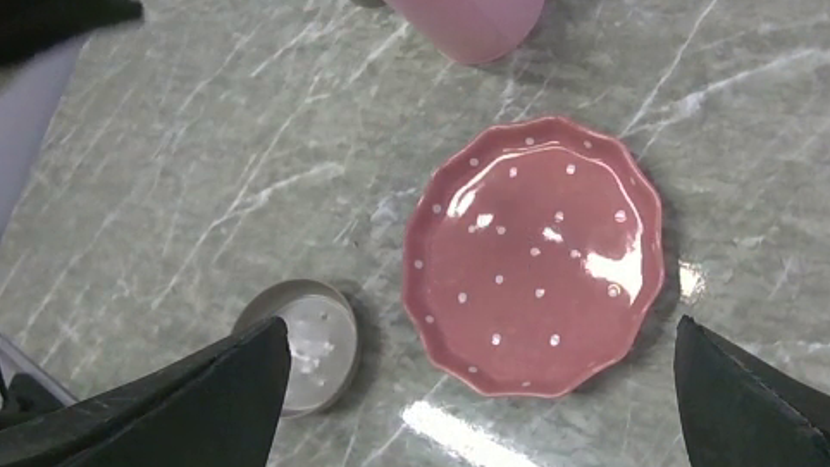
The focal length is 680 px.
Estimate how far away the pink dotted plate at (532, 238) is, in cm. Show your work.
Actual span ≈ 19.0 cm
Edge pixels: (533, 121), (533, 395)
Span in the image = 395 − 121 = 274 px
Depth = focal length × actual span ÷ span in the image = 680 × 19.0 ÷ 274 = 47.2 cm
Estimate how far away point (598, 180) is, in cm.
46.2
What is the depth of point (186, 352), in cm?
62.0
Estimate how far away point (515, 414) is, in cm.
46.4
